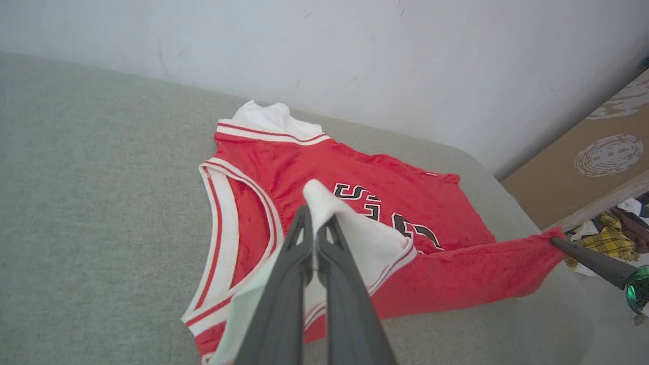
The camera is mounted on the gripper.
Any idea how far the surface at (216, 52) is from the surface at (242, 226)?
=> 15.3 in.
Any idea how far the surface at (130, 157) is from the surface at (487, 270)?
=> 15.6 in.
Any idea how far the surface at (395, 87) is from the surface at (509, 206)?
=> 14.8 in.
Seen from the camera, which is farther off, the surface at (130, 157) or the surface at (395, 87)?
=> The surface at (395, 87).
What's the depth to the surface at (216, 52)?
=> 18.6 in.
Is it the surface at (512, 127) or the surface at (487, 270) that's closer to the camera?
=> The surface at (487, 270).
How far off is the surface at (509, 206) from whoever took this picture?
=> 21.1 in.
